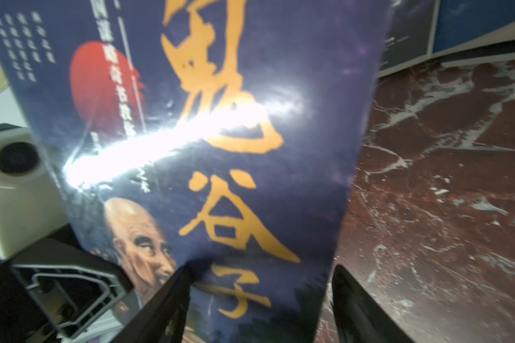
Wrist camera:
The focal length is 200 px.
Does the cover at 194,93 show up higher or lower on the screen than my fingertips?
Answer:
higher
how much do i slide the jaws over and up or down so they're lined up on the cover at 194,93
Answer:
left: 2.1 cm, up: 7.7 cm
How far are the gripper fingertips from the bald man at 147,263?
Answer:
about 6.0 cm
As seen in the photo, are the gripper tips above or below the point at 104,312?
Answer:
above
